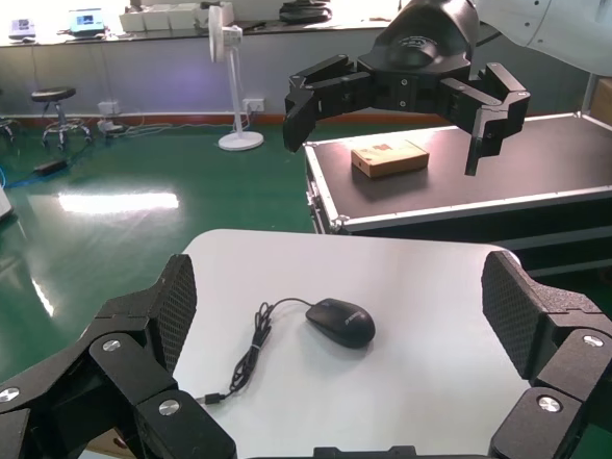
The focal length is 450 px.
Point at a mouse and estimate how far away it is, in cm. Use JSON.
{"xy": [342, 321], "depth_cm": 60.8}
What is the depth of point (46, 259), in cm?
232.2
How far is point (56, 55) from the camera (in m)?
3.839
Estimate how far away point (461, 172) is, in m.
1.673
